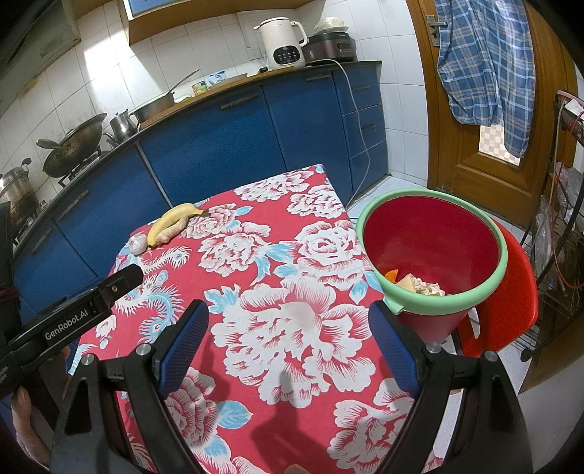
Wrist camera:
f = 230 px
Point column 444, row 86 and point column 112, row 185 differ in depth, and the closer of them is point column 112, row 185.
The estimated depth of point column 308, row 216 from the camera is 36.4 cm.
Depth comparison of point column 467, row 131 and point column 202, row 257: the farther is point column 467, row 131.
Seen from the camera, point column 187, row 340 lies at a depth of 8.4 cm.
